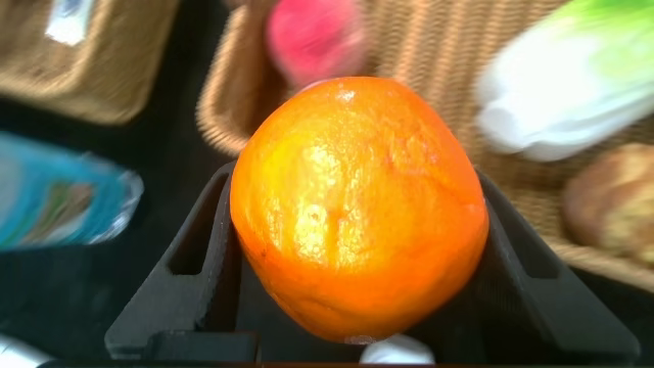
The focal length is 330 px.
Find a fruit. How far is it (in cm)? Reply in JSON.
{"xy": [358, 204], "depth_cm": 7.5}
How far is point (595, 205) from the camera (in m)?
0.202
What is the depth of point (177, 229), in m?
0.261
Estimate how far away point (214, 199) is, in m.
0.102
